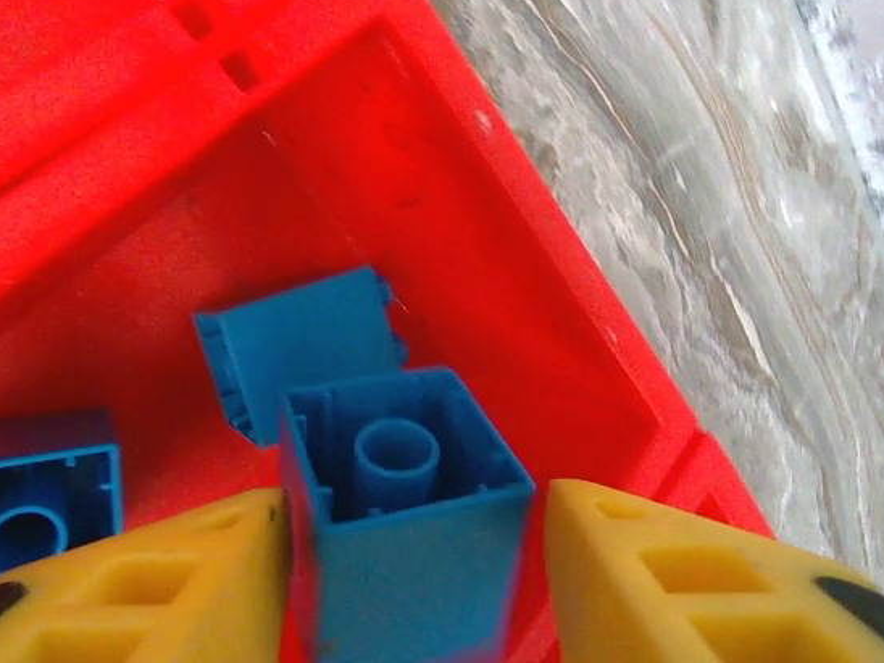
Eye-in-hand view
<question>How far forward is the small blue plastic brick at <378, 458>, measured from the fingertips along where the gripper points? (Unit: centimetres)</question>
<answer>0.8 centimetres.</answer>
